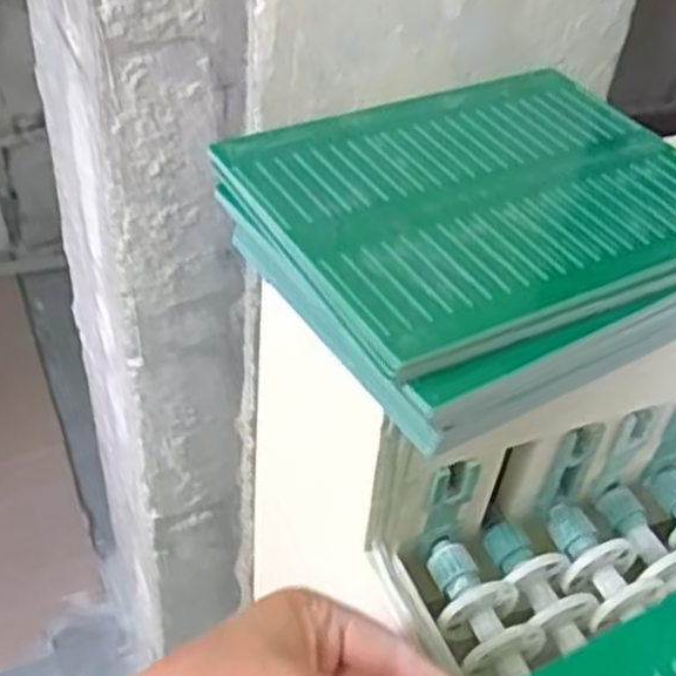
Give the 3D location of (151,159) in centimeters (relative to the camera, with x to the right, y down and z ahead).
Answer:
(-14.7, -14.1, 71.8)

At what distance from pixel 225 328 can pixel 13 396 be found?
3.724 ft

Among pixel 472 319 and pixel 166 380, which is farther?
pixel 166 380

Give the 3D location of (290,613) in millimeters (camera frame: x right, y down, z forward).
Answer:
(-18, 104, 334)

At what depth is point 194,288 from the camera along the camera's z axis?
822 mm

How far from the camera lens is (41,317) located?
2.135 m

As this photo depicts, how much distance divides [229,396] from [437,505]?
53.7 cm

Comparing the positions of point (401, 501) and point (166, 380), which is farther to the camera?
point (166, 380)

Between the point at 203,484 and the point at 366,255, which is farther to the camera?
the point at 203,484

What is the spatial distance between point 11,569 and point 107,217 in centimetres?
125.7

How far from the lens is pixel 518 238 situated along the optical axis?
0.381m

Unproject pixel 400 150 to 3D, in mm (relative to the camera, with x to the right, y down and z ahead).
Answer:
(29, -87, 425)

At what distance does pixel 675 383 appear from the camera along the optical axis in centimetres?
44.0

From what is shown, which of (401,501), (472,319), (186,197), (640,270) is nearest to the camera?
(472,319)

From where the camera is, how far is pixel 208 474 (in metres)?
1.011

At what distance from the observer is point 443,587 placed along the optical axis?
427 mm

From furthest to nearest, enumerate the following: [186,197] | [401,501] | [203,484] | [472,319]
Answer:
[203,484] → [186,197] → [401,501] → [472,319]

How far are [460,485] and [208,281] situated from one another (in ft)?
1.506

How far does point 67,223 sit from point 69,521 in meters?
0.931

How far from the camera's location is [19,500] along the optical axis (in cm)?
179.5

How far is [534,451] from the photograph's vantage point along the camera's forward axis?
0.431 metres

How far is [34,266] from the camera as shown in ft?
7.980

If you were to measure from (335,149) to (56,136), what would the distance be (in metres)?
0.634
